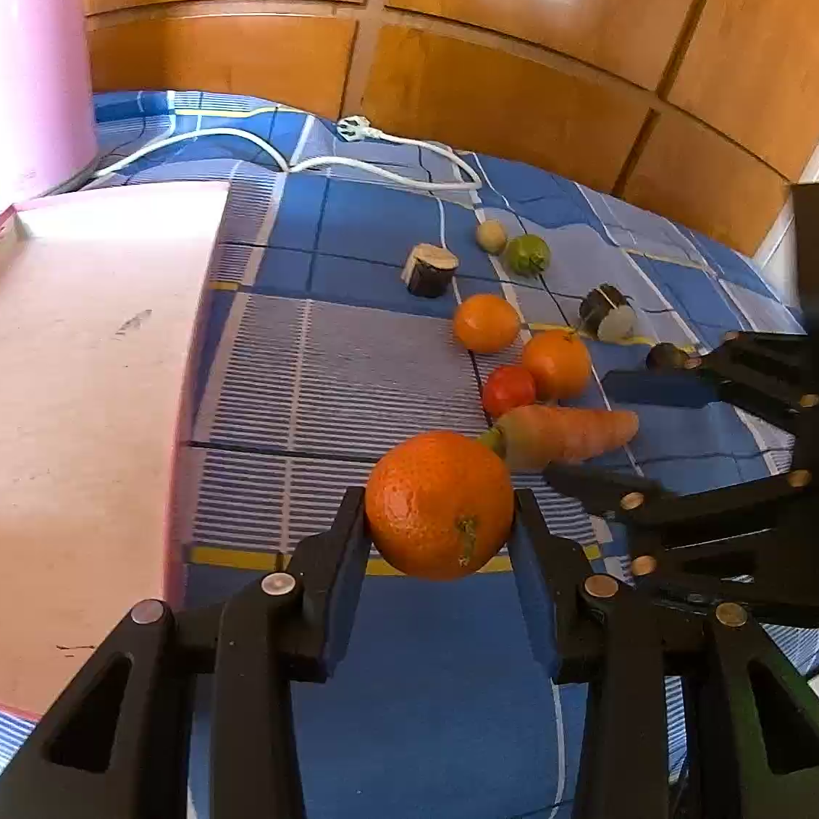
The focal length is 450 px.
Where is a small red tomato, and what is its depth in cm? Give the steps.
Pixel: (511, 385)
Endpoints: (481, 400), (533, 377)
Apparent size = √((533 − 481)² + (400 − 377)²) = 57 px
Real size ≈ 2.8 cm
Distance from the camera = focal length × real size ÷ apparent size = 450 × 2.8 ÷ 57 = 22.1 cm
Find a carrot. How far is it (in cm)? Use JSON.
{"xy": [531, 438], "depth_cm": 18.1}
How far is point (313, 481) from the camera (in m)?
0.166
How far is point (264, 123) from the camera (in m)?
0.391
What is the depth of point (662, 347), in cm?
27.7
